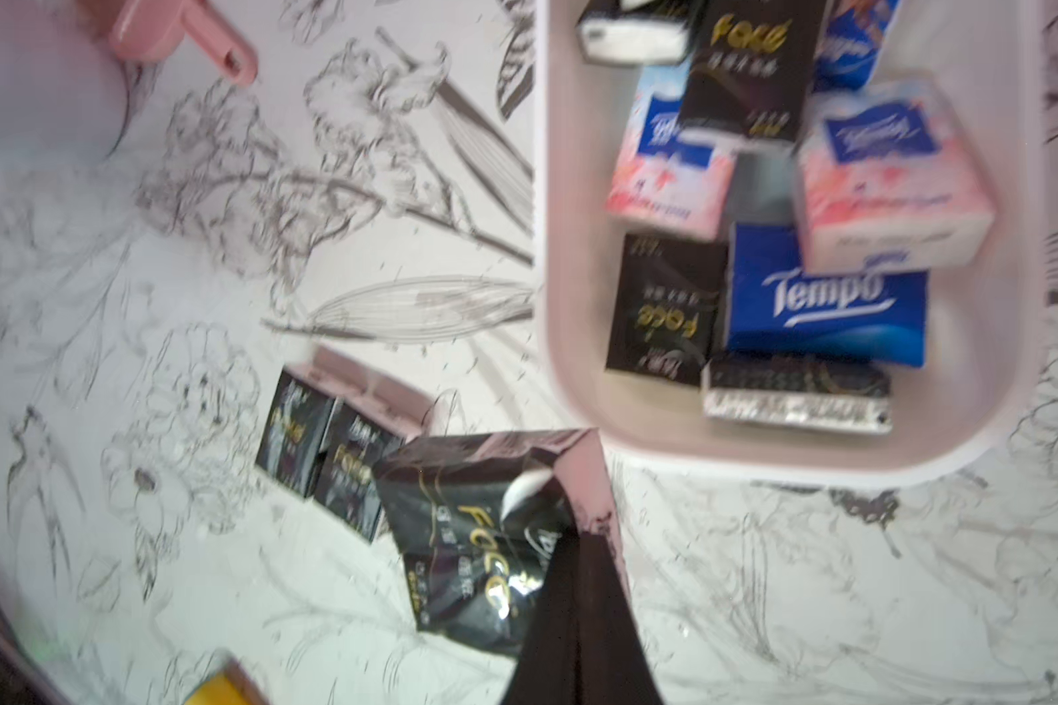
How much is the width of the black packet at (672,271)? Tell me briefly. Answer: The breadth of the black packet at (672,271) is about 0.05 m.
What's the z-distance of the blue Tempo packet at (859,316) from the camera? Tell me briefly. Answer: The blue Tempo packet at (859,316) sits 0.18 m from the camera.
